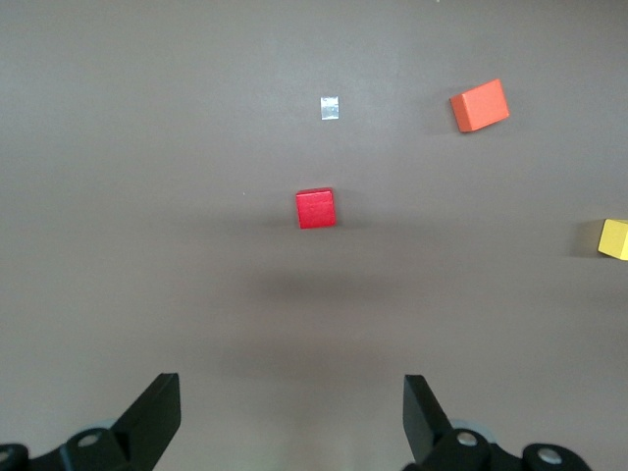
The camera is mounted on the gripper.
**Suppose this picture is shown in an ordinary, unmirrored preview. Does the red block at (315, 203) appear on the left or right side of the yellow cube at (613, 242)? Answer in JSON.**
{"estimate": "left"}

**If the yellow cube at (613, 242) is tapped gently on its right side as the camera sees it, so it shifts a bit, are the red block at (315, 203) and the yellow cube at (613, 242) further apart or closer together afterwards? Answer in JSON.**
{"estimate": "closer together"}

